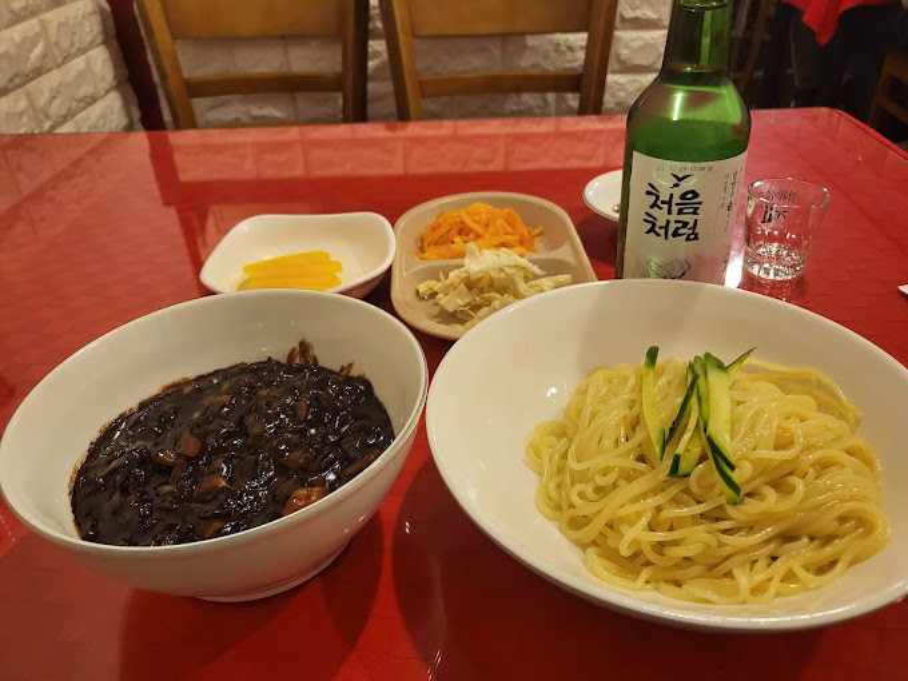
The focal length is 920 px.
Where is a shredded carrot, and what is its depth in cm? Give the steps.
Location: (476, 233)
Opposite edges: (422, 237), (541, 227)
Size in pixels = √((541 - 422)² + (237 - 227)²) = 119 px
Real size ≈ 7.0 cm
Depth = focal length × real size / size in pixels = 920 × 7.0 / 119 = 54.1 cm
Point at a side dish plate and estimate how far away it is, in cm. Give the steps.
Location: (418, 271)
Opposite edges: (391, 279), (573, 226)
Size in pixels = √((573 - 391)² + (279 - 226)²) = 190 px
Real size ≈ 10.5 cm
Depth = focal length × real size / size in pixels = 920 × 10.5 / 190 = 50.8 cm
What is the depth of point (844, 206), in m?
0.57
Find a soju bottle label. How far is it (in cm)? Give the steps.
Location: (681, 218)
Opposite edges: (654, 277), (709, 160)
Size in pixels = √((709 - 654)² + (277 - 160)²) = 129 px
Real size ≈ 5.9 cm
Depth = focal length × real size / size in pixels = 920 × 5.9 / 129 = 42.1 cm
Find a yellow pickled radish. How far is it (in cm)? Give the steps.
Location: (294, 273)
Opposite edges: (239, 285), (342, 269)
Size in pixels = √((342 - 239)² + (285 - 269)²) = 104 px
Real size ≈ 5.7 cm
Depth = focal length × real size / size in pixels = 920 × 5.7 / 104 = 50.4 cm
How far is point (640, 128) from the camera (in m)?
0.43
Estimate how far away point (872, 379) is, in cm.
37.5
